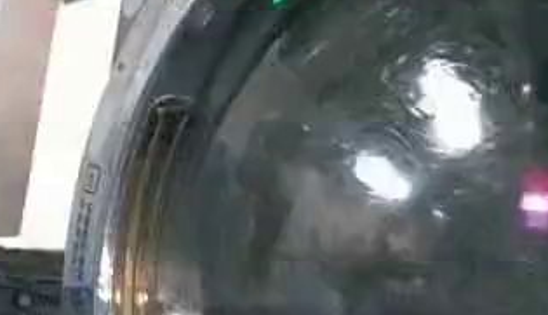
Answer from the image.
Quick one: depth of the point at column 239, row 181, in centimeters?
About 41.2 centimeters
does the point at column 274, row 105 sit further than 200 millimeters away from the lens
Yep
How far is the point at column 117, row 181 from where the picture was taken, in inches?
About 15.9 inches
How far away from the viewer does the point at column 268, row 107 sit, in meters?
About 0.400 meters
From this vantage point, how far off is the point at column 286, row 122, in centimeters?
About 39.4 centimeters
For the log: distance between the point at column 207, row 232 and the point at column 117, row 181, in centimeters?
About 7.6 centimeters
